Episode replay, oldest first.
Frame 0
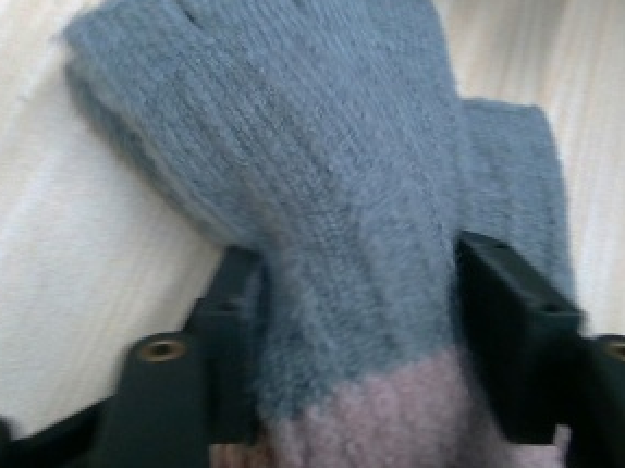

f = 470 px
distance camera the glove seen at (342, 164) Somewhere near 9.1 cm.
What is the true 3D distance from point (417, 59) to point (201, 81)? The distance is about 5.3 cm.
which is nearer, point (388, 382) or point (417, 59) Point (388, 382) is closer.
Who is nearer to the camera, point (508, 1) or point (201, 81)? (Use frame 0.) Point (201, 81) is closer to the camera.
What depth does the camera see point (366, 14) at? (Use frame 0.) Looks like 11.4 cm.
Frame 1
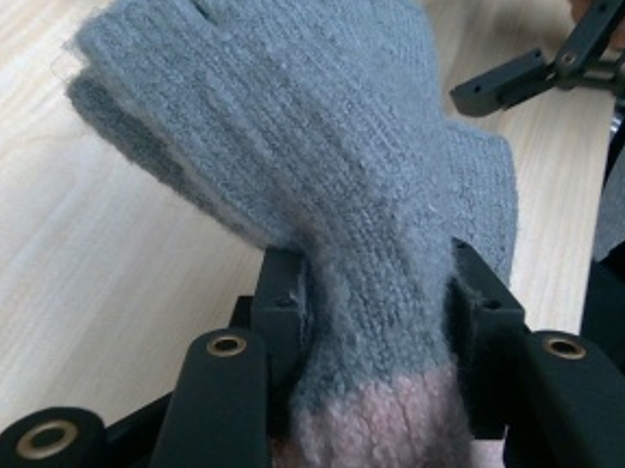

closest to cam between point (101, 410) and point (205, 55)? Looks like point (205, 55).
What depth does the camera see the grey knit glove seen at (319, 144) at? 8.4 cm, roughly.
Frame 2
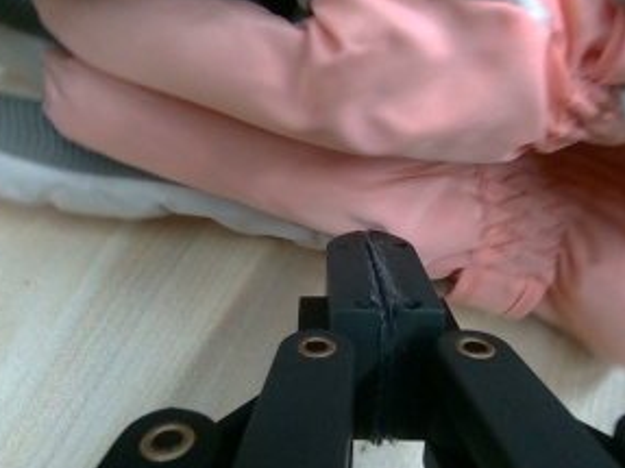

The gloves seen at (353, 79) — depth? 9.1 cm.
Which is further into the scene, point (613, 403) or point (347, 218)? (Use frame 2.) Looks like point (613, 403).
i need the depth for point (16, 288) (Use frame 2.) Point (16, 288) sits about 12.3 cm away.
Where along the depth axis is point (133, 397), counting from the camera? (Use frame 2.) The camera is 11.6 cm from point (133, 397).
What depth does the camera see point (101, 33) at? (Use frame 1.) Approximately 8.8 cm.
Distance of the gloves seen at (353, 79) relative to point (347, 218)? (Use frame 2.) They're about 2.8 cm apart.
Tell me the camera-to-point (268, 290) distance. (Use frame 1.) Depth: 8.2 cm.
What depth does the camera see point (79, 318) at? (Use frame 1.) Maybe 17.0 cm.
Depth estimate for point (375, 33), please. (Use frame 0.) Roughly 11.2 cm from the viewpoint.
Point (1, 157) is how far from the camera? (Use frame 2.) Close to 12.1 cm.
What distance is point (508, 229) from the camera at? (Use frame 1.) Depth: 13.3 cm.
